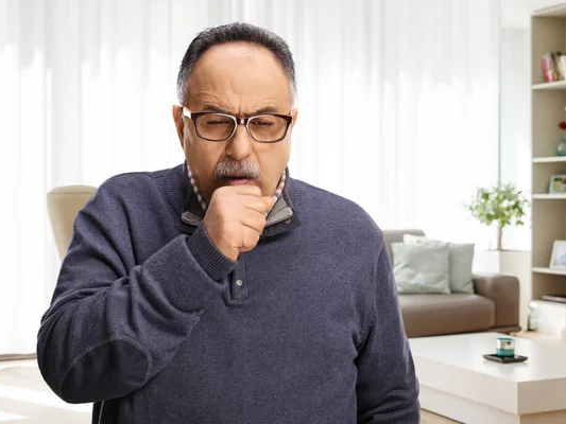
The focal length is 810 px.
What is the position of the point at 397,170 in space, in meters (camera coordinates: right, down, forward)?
(0.95, -0.35, 6.69)

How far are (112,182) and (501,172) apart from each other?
22.2 ft

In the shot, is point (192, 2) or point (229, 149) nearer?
point (229, 149)

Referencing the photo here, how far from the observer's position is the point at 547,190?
658 cm

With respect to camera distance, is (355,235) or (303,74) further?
(303,74)

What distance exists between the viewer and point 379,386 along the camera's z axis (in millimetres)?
1193

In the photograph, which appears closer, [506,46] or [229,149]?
[229,149]

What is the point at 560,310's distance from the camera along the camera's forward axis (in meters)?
6.28

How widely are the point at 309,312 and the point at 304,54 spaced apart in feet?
17.8

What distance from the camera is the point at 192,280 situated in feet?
3.05

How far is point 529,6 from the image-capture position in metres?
6.80

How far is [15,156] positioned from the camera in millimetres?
5324

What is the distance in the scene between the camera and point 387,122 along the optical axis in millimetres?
6688

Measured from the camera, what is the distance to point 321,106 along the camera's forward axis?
638 cm

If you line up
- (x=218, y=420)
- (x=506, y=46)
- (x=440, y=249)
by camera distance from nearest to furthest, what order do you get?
(x=218, y=420) → (x=440, y=249) → (x=506, y=46)

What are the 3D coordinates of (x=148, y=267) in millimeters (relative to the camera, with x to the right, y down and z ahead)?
(-160, 66, 954)

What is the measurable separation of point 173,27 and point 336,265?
4.97 metres

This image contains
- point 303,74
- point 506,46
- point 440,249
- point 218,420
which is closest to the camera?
point 218,420

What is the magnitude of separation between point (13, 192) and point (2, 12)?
3.90 feet

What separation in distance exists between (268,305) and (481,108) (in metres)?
6.38

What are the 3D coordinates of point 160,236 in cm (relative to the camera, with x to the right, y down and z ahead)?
(-17, 3, 112)

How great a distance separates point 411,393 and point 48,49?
15.6 ft

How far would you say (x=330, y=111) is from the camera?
642cm
